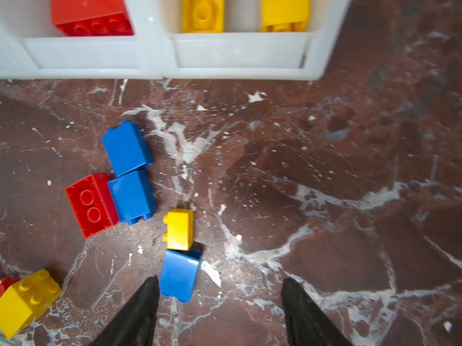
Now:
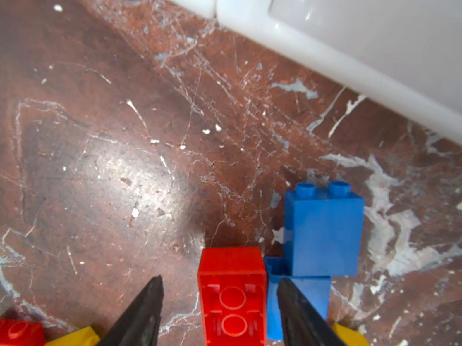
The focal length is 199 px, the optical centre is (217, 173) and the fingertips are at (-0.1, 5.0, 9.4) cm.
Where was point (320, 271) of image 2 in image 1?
[128, 168]
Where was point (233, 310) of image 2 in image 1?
[90, 205]
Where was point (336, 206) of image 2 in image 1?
[119, 130]
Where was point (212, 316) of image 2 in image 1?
[80, 212]
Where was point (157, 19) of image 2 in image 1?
[35, 89]
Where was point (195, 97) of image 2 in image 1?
[58, 113]
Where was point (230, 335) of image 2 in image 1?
[93, 222]
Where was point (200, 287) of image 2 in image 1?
[69, 196]
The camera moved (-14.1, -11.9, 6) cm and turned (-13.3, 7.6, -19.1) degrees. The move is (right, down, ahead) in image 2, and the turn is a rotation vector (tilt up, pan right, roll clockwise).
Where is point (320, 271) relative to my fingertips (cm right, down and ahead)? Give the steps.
Match in image 1: (128, 168)
Lens distortion: small
Corrected for the turn = (128, 168) rotated by (13.3, -7.6, 19.1) degrees = (104, 81)
Disparity in x = 104 − 320 = -216 px
Pixels from centre = 104 − 217 = -113 px
Depth = (focal length × move right − pixels from centre × move ahead) ÷ disparity = (199 × (-14.1) − (-113) × 6) ÷ (-216) = (-2805.9 − (-678)) ÷ (-216) = -2127.9 ÷ (-216) = 9.9 cm
Right of the camera ≈ 5.1 cm
Down from the camera ≈ 4.6 cm
From the fingertips = (right, down, depth) − fingertips = (5.1, 4.6, 9.9) − (-0.1, 5.0, 9.4) = (5.2, -0.4, 0.5) cm
Between the fingers? no
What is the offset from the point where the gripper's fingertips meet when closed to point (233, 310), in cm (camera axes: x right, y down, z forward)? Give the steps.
Match in image 1: (90, 205)
Lens distortion: small
Corrected for the turn = (90, 205) rotated by (13.3, -7.6, 19.1) degrees = (51, 107)
Disparity in y = 107 − 310 = -203 px
Pixels from centre = 107 − 173 = -66 px
Depth = (focal length × move down − pixels from centre × move ahead) ÷ disparity = (199 × (-11.9) − (-66) × 6) ÷ (-203) = (-2368.1 − (-396)) ÷ (-203) = -1972.1 ÷ (-203) = 9.7 cm
Right of the camera ≈ 0.8 cm
Down from the camera ≈ 6.3 cm
From the fingertips = (right, down, depth) − fingertips = (0.8, 6.3, 9.7) − (-0.1, 5.0, 9.4) = (0.9, 1.3, 0.3) cm
Between the fingers? maybe
